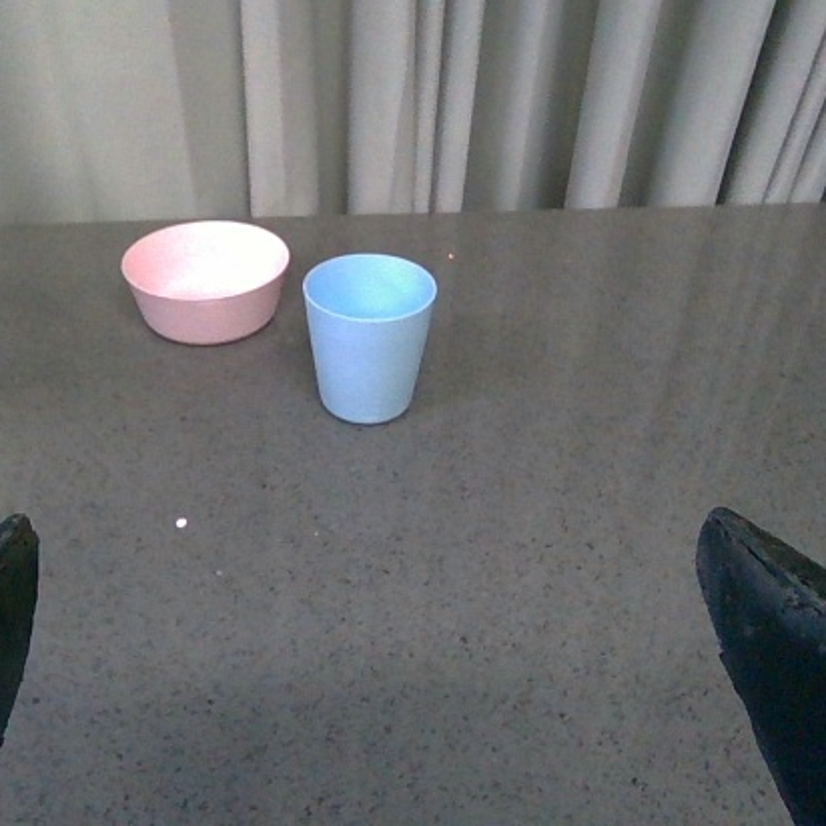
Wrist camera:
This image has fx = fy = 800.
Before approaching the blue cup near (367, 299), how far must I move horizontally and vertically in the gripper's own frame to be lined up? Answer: right by 34 mm, down by 154 mm
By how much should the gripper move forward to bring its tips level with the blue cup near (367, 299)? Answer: approx. 380 mm
